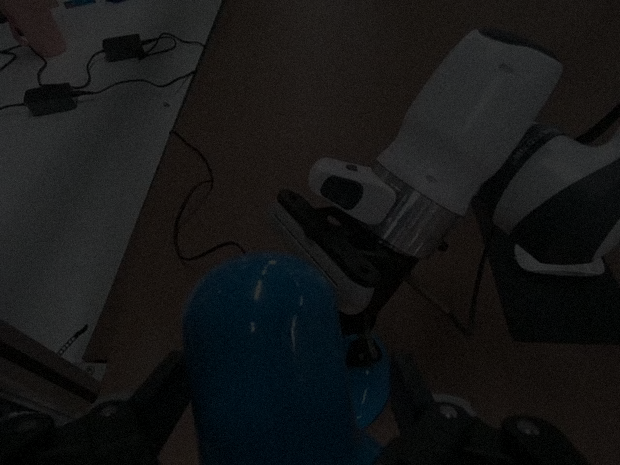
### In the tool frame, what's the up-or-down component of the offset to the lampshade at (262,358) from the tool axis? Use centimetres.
1.5 cm up.

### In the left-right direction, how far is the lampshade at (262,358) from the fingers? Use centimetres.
0.7 cm to the left.

